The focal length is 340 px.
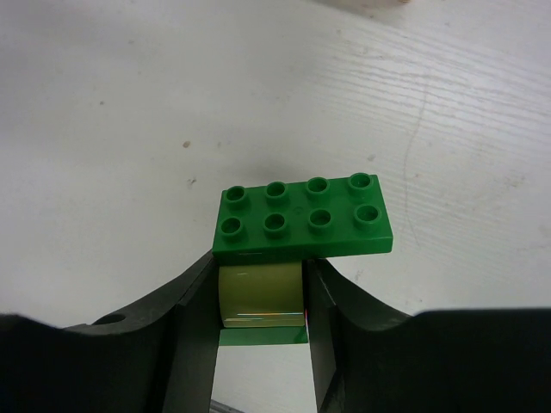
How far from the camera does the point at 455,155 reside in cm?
21.9

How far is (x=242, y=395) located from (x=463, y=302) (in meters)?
0.194

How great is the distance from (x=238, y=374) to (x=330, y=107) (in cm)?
22.5

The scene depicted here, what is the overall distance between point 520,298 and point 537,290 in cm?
1.2

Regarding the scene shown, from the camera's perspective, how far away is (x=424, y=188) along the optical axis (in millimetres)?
227

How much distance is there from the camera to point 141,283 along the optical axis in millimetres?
278

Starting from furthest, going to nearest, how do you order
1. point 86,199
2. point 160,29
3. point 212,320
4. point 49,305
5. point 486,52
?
point 49,305 → point 86,199 → point 160,29 → point 486,52 → point 212,320

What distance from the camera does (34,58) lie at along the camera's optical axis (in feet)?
0.804

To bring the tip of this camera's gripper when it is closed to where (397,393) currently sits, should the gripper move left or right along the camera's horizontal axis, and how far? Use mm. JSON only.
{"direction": "right", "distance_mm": 20}

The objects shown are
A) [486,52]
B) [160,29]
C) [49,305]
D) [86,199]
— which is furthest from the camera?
[49,305]

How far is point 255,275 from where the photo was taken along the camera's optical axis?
12.4cm

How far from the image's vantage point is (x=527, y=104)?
20.6 cm

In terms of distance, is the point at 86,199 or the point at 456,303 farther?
the point at 86,199

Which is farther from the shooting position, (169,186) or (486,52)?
(169,186)

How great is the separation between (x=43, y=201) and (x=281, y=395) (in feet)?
0.828

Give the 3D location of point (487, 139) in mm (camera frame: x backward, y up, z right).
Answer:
(-214, 44, 134)

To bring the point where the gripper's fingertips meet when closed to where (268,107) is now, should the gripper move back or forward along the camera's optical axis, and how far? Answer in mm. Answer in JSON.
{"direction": "forward", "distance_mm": 80}

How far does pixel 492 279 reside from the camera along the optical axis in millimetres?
234

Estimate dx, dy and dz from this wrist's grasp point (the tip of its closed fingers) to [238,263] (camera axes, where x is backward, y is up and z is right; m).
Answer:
(0.023, -0.001, -0.009)

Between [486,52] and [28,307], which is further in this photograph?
[28,307]

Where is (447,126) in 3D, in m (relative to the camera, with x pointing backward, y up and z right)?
(-0.215, 0.053, 0.108)

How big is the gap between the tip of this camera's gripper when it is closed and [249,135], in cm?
11.2

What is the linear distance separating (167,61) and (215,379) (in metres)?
0.255

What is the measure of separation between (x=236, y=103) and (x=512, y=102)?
0.175m

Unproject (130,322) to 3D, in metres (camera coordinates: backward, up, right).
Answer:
(-0.070, -0.024, -0.031)

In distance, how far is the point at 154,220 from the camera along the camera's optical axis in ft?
0.860

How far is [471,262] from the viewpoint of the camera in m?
0.234
